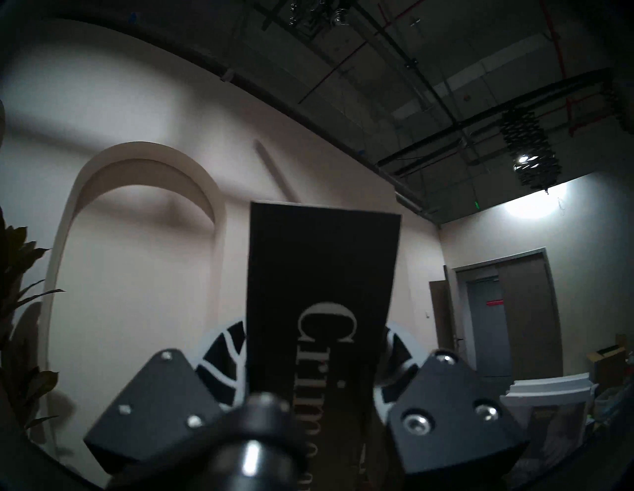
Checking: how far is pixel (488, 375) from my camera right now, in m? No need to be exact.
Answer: roughly 4.50 metres
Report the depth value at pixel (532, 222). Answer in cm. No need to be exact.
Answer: roughly 310 centimetres
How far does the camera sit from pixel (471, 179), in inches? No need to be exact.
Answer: roughly 212 inches
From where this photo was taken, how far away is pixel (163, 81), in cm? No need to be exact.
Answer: roughly 135 centimetres
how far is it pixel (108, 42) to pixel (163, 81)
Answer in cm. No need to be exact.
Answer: roughly 50 centimetres
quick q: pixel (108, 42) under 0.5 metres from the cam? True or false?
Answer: false
